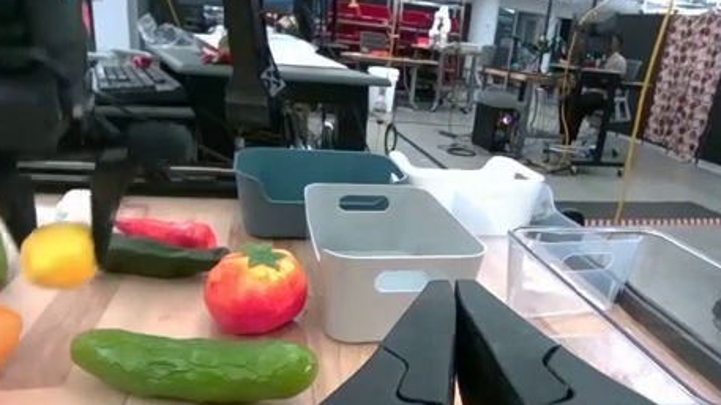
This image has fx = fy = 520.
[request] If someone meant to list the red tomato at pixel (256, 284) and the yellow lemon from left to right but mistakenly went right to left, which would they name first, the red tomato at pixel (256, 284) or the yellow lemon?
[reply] The red tomato.
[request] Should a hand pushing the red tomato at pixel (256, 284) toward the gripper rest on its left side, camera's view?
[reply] Yes.
